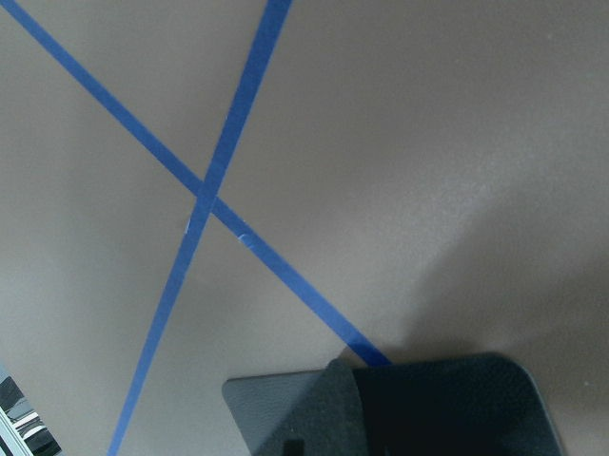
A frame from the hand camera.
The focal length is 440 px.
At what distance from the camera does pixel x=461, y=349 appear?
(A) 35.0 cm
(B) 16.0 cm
(B) 16.0 cm
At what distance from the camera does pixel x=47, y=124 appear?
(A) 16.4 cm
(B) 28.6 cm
(B) 28.6 cm
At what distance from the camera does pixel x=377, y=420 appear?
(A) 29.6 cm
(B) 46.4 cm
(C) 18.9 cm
(C) 18.9 cm
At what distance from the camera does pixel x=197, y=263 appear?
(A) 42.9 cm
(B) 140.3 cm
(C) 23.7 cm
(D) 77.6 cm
(C) 23.7 cm
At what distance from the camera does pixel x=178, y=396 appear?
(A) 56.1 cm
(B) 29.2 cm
(B) 29.2 cm
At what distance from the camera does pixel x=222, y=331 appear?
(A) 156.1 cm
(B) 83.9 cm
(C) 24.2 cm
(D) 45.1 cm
(C) 24.2 cm
